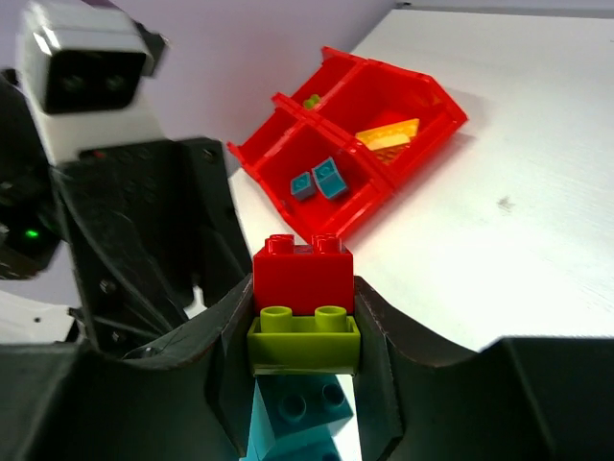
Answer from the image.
the red brick at [304, 279] distance from point [367, 206]:
13.5 inches.
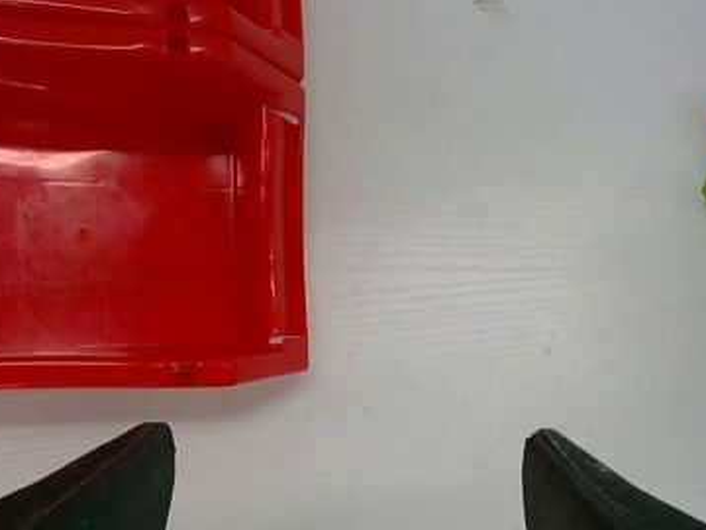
the tray at [26, 226] distance from point [8, 142]:
1.3 inches.
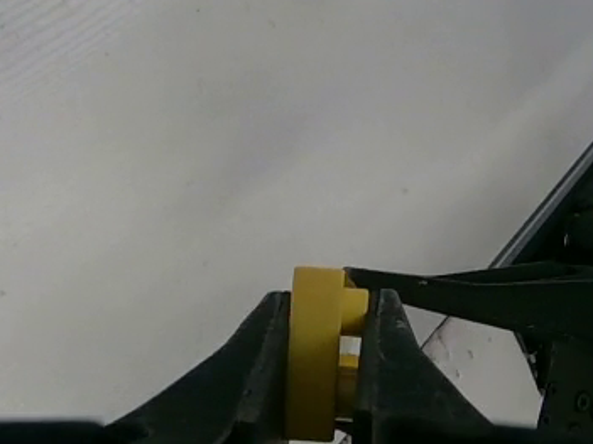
the yellow lego at [313, 367] distance from point [394, 314]:
0.7 inches.
